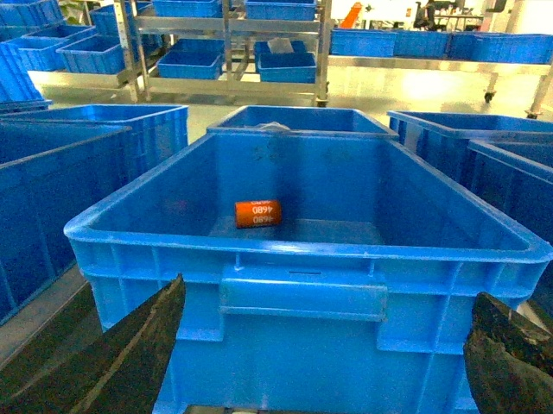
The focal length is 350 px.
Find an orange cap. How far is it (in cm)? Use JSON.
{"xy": [257, 213], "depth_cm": 59.7}
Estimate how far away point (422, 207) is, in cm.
41.1
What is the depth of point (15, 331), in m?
0.336
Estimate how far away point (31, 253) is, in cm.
40.2
